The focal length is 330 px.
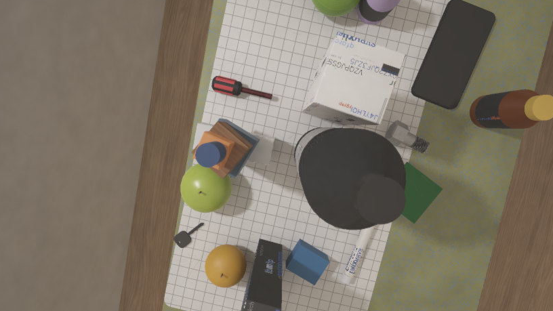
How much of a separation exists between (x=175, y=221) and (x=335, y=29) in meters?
0.946

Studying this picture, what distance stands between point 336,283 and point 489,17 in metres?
0.464

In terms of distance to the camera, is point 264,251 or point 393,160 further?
point 264,251

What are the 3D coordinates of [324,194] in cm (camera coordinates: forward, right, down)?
(25.5, 3.7, 3.0)

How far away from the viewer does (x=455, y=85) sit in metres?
0.491

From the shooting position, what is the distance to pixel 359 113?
309 mm

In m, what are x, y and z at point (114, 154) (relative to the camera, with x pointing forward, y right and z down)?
(0.981, -0.484, -0.004)

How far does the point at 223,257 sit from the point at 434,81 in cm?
40.5

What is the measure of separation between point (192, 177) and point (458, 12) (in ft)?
1.483

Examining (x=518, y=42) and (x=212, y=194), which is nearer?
(x=212, y=194)

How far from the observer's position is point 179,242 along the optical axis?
0.530 meters

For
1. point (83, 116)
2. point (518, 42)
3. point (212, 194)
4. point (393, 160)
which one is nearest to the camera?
point (393, 160)

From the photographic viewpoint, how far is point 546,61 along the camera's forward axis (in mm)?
1121

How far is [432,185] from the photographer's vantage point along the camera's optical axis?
1.673 ft

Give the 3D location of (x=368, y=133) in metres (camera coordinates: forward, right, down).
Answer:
(0.272, 0.076, -0.018)

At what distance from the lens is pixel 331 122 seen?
0.508 metres

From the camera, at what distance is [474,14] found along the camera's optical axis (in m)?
0.481

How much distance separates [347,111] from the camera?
0.309m

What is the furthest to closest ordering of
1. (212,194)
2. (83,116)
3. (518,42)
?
(83,116) > (518,42) > (212,194)

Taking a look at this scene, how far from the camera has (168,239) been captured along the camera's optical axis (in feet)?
3.958

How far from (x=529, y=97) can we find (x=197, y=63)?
97.9 centimetres

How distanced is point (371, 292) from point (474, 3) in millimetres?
469
